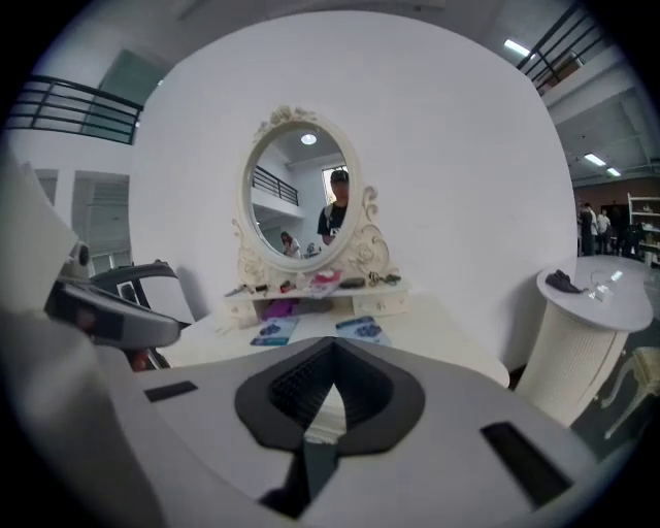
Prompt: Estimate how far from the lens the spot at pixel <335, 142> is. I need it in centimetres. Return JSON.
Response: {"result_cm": 49.5}

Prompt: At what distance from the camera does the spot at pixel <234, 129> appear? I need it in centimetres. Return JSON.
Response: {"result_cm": 53.6}

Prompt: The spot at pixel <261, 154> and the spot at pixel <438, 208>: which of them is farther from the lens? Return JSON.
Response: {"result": "spot at pixel <261, 154>"}

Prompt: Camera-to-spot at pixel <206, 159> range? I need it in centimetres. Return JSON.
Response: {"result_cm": 58.7}

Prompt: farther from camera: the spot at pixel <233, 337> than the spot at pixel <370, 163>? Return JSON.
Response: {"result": false}

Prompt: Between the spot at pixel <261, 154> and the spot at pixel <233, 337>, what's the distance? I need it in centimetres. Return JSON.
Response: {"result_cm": 73.3}

